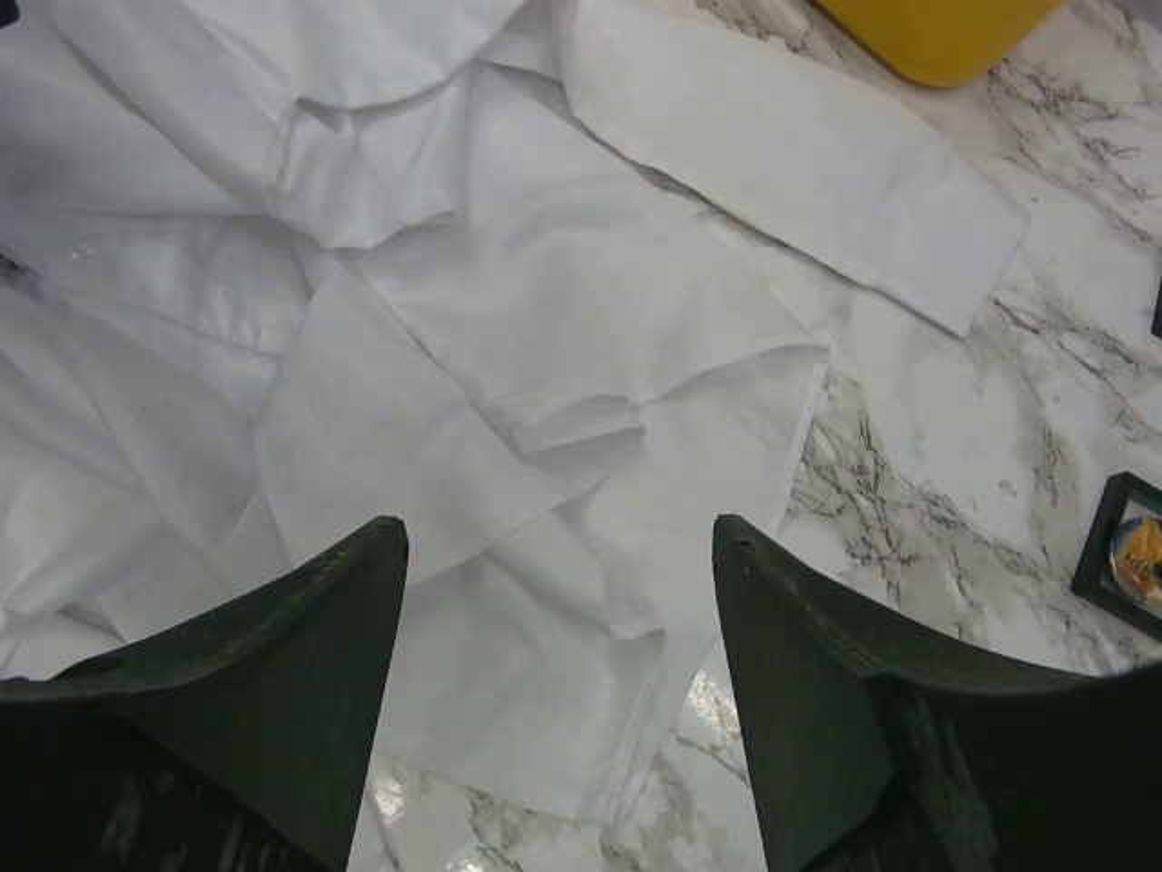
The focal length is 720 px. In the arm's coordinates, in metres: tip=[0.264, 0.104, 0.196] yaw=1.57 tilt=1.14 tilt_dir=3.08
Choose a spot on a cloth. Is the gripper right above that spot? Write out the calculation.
Cloth: at (345, 286)
Going straight down, the gripper lands at: (527, 582)
Offset right in the picture ≈ -0.079 m
Offset up in the picture ≈ 0.124 m
Picture right, in the arm's axes = (cos(yaw), sin(yaw)) = (cos(1.57), sin(1.57)) = (0.001, 1.000)
Picture up, in the arm's axes = (-sin(yaw), cos(yaw)) = (-1.000, 0.001)
Move = offset right × picture right + offset up × picture up = -0.079 × (0.001, 1.000) + 0.124 × (-1.000, 0.001) = (-0.124, -0.079) m
Target = tip + move = (0.264, 0.104) + (-0.124, -0.079) = (0.140, 0.025) m
Distance to move = √((-0.124)² + (-0.079)²) = 0.147 m
Lined up (within 0.02 m)? 0.147 ≥ 0.02, so no
